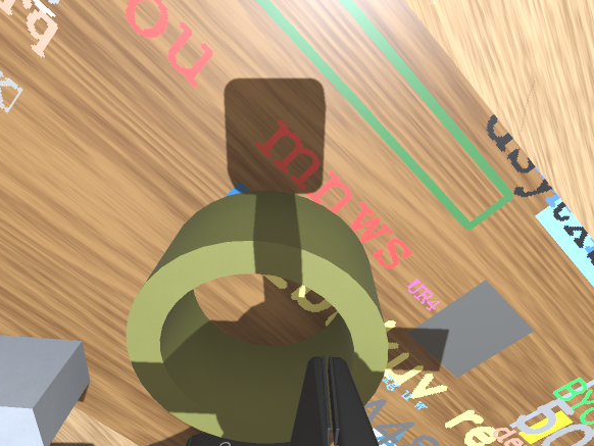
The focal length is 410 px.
Camera distance of the block located at (26, 391)?
Answer:
8 in
Estimate how far from the lens the spot at pixel (5, 51) is.
Answer:
6 in
The spot at pixel (474, 58): more than 10 in from the lens or not?
Answer:
no
The block located at (26, 391) from the spot at pixel (506, 168), distance?
Answer:
9 in
Depth of the spot at pixel (80, 249) from the viewer?
Answer:
8 in
